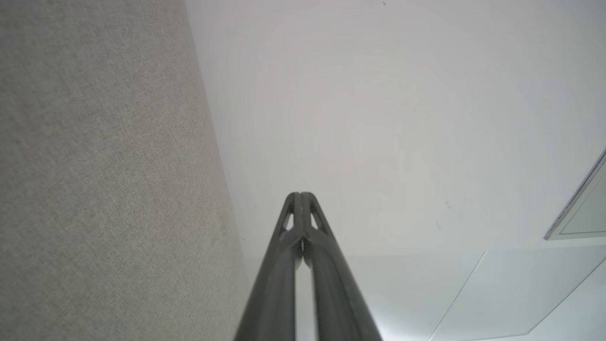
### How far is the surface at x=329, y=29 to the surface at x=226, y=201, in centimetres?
39.0 cm

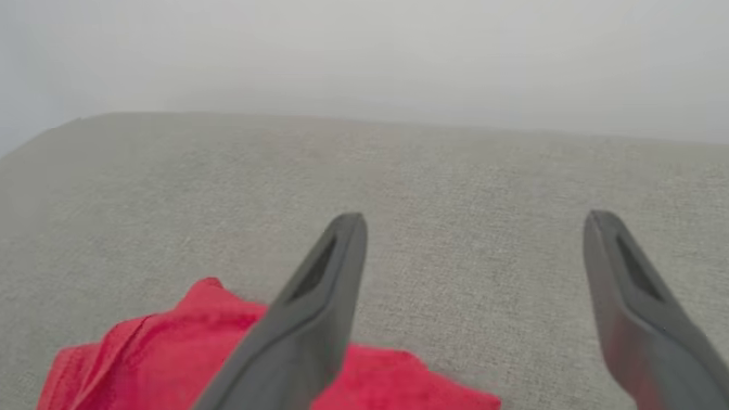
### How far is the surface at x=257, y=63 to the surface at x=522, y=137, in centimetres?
45.5 cm

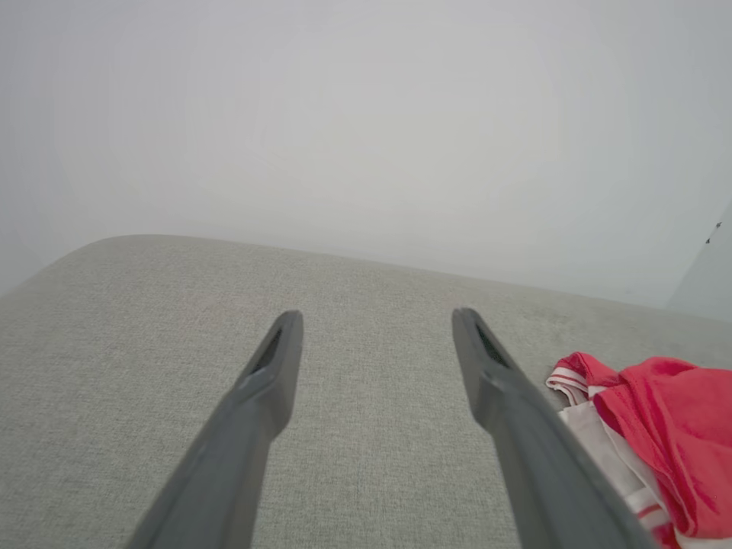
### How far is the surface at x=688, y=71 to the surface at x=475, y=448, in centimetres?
67.7 cm

